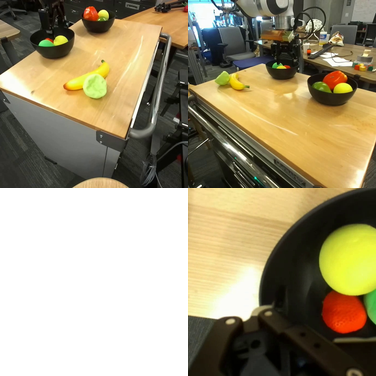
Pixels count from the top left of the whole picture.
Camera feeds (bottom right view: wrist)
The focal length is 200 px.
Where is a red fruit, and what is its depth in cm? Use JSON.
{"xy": [343, 312], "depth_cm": 18.7}
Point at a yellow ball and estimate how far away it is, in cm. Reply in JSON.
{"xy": [355, 259], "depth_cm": 14.5}
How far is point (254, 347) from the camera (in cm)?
10.9
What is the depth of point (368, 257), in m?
0.145
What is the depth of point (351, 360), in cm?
7.6
